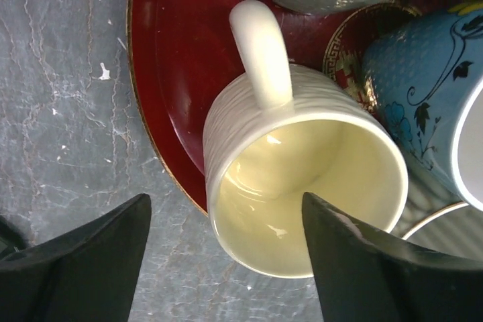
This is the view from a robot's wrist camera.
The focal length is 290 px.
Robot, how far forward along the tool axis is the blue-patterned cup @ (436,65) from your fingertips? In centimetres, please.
Around 1.4 cm to go.
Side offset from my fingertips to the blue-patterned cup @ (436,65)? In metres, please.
0.079 m to the right, roughly.
